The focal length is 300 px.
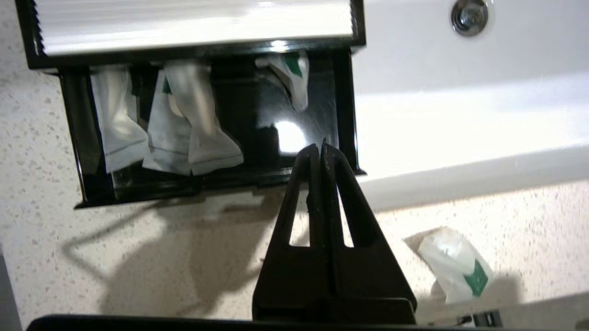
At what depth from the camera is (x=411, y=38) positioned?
0.413m

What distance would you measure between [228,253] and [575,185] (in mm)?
371

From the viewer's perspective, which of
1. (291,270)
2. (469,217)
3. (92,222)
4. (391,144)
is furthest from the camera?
(391,144)

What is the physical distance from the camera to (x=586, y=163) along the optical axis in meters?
0.394

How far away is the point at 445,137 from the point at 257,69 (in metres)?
0.308

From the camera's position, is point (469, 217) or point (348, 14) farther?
point (469, 217)

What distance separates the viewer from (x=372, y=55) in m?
0.403

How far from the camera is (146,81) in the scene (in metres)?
0.244

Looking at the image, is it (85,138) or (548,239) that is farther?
(548,239)

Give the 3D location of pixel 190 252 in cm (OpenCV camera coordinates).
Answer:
(-9.6, 7.9, 27.8)

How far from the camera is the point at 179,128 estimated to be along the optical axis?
245 millimetres

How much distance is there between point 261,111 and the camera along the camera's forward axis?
0.849ft

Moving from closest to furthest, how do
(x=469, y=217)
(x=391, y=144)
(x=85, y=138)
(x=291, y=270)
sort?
(x=291, y=270) < (x=85, y=138) < (x=469, y=217) < (x=391, y=144)

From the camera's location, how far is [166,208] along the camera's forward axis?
10.69 inches

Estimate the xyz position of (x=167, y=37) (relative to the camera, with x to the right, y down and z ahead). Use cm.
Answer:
(-8.4, -8.7, 19.8)

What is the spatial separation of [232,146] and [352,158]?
3.79 inches

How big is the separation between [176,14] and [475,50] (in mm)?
419

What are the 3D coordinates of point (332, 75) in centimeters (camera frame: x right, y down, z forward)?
(3.3, -7.9, 25.7)

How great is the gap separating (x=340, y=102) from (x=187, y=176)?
143 mm

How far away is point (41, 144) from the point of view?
254mm

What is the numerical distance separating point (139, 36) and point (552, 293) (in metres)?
0.467

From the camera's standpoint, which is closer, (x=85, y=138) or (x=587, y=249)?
(x=85, y=138)

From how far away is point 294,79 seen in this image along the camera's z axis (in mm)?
236
